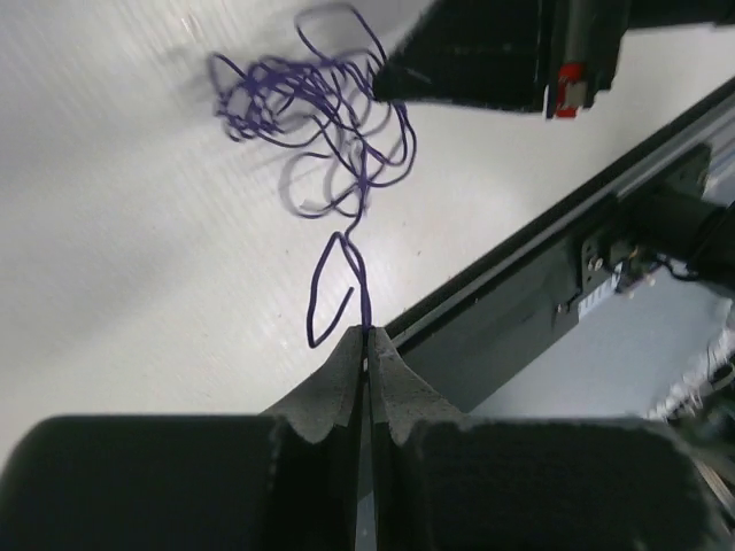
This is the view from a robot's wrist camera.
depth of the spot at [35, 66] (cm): 17.6
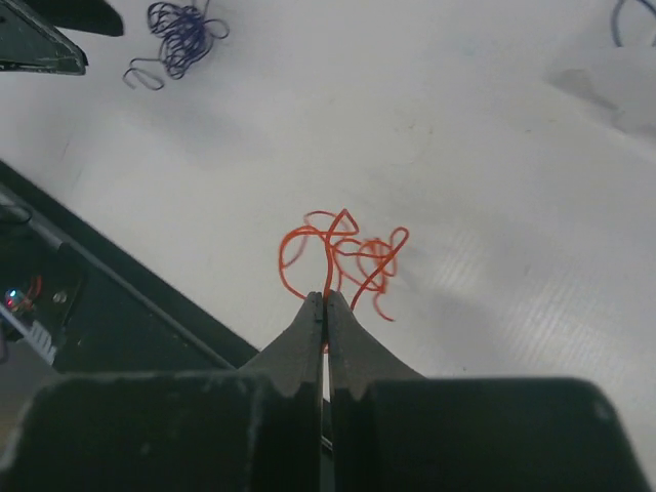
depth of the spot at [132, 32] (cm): 45.5
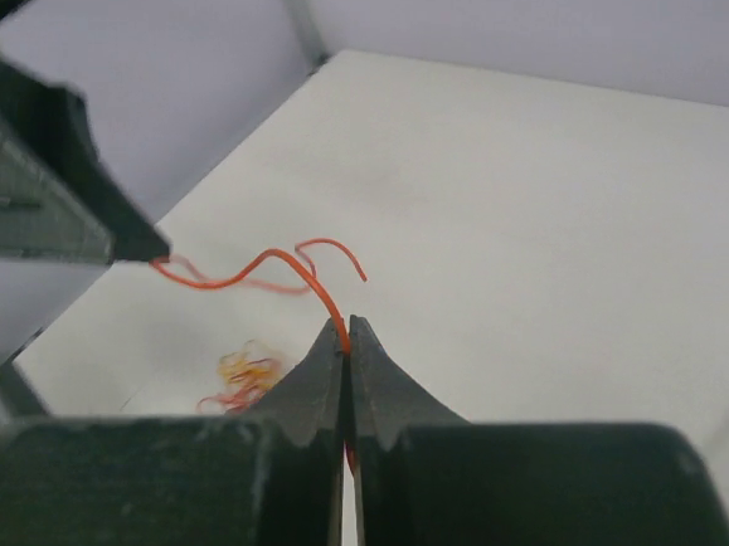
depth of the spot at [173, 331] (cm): 57.5
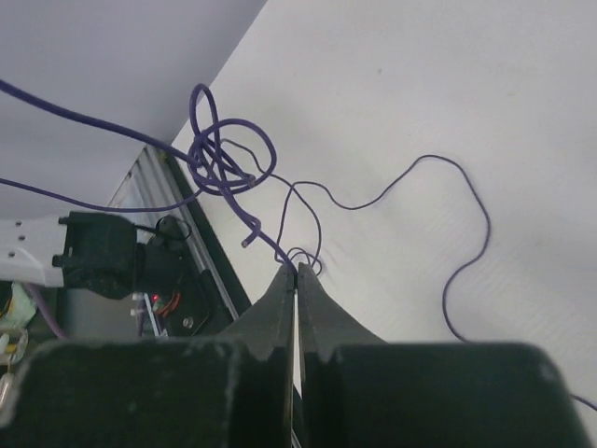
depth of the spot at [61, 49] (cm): 53.4
